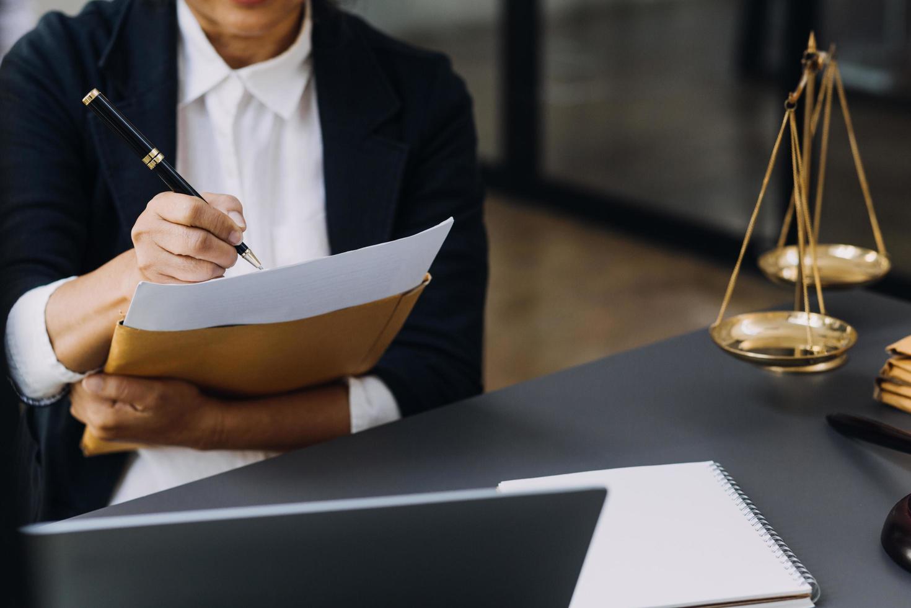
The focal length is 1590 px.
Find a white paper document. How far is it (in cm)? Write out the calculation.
Location: (290, 286)
Opposite edges: (124, 322), (435, 256)
Span in the image = √((435 - 124)² + (322 - 256)²) = 318 px
Real span ≈ 18.1 cm
Distance from the camera = focal length × real span / span in the image = 1590 × 18.1 / 318 = 90.5 cm
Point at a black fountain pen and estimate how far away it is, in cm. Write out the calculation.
Location: (149, 156)
Opposite edges: (89, 92), (261, 269)
Span in the image = √((261 - 89)² + (269 - 92)²) = 247 px
Real span ≈ 14.9 cm
Distance from the camera = focal length × real span / span in the image = 1590 × 14.9 / 247 = 95.9 cm
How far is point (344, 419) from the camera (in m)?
1.087
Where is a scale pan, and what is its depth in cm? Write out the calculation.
Location: (783, 338)
Opposite edges: (709, 331), (854, 340)
Span in the image = √((854 - 709)² + (340 - 331)²) = 145 px
Real span ≈ 9.4 cm
Distance from the camera = focal length × real span / span in the image = 1590 × 9.4 / 145 = 103.1 cm
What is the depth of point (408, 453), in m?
0.960
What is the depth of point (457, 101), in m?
1.206
